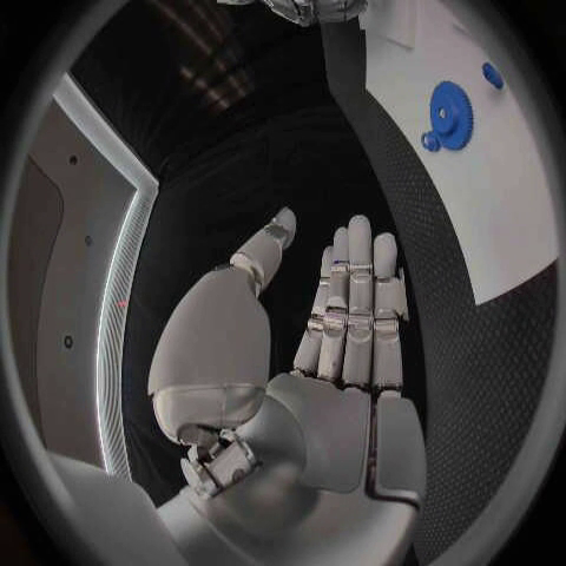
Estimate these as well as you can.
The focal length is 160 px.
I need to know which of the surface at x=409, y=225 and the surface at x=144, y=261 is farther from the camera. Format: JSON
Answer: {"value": "surface at x=144, y=261"}
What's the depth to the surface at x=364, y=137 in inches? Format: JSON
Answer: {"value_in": 12.0}
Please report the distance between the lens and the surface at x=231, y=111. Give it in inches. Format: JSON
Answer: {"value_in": 39.0}
